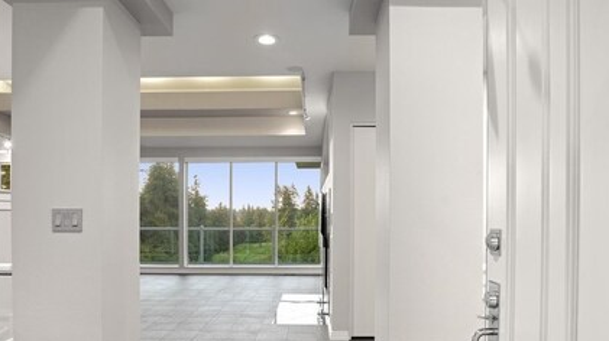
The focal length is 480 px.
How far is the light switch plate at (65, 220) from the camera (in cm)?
265.6
